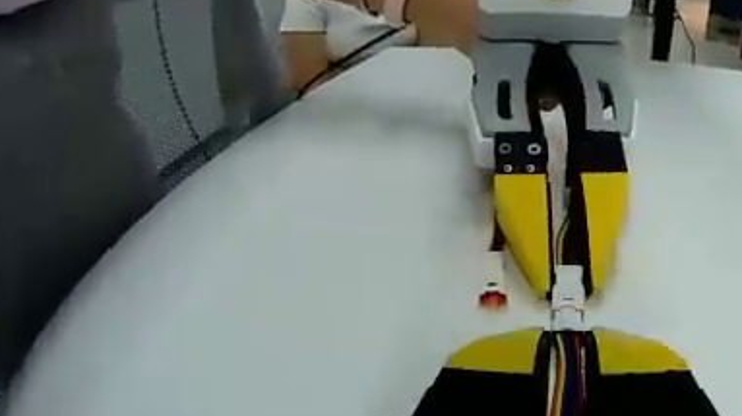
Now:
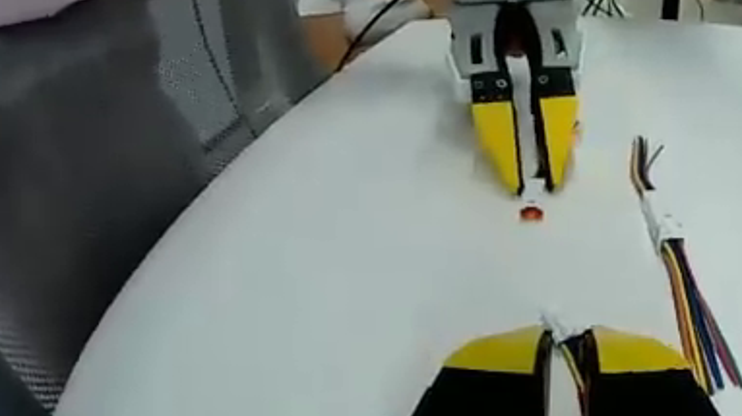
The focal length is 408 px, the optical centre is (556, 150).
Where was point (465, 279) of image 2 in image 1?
[400, 365]
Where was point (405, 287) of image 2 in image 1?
[331, 366]
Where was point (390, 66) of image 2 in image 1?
[360, 94]
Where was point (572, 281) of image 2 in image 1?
hidden
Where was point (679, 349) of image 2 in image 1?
out of view
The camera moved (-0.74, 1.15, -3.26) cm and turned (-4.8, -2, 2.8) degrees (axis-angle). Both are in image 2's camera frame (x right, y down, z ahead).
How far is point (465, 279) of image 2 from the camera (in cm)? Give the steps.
Same point in image 1: (400, 365)
Lens distortion: too large to triangulate
Estimated depth ≈ 15.1 cm
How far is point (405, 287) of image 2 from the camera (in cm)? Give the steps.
Same point in image 1: (331, 366)
Lens distortion: too large to triangulate
Estimated depth ≈ 14.5 cm
